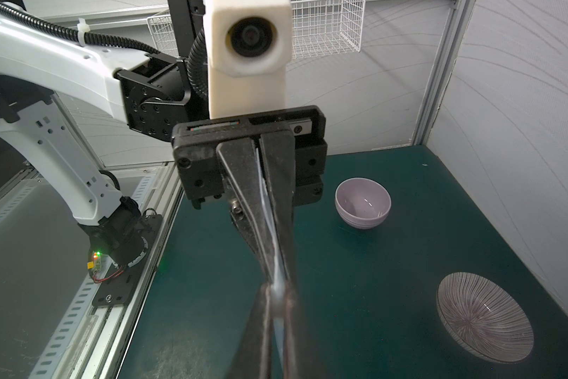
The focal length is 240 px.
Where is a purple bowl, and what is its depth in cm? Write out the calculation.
Position in the image: (362, 203)
Endpoints: (334, 203), (391, 203)
Apparent span = 391 − 334 = 57 px
Actual span ≈ 12.3 cm
Depth = focal length × actual span / apparent span = 240 × 12.3 / 57 = 51.8 cm
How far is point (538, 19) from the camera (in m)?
0.411
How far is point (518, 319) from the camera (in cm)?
35.1
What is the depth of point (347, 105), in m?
0.682
